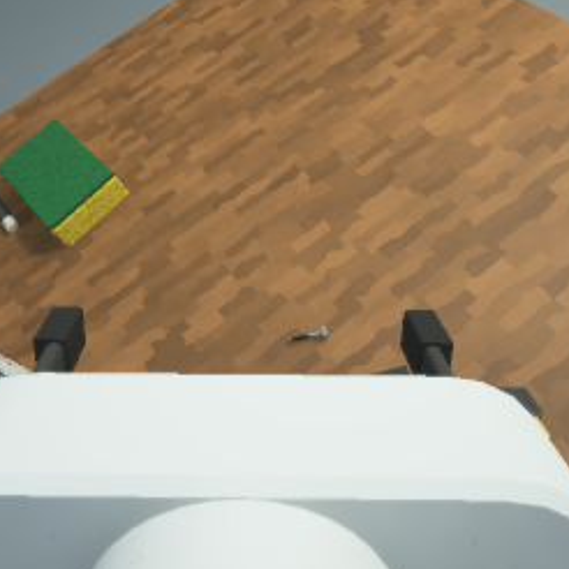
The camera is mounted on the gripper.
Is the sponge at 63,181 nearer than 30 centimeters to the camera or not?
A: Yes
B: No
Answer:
B
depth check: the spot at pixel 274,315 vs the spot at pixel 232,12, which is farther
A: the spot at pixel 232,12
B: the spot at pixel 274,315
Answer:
A
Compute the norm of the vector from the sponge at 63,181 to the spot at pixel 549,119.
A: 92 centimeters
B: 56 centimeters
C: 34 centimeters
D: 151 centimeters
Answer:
C
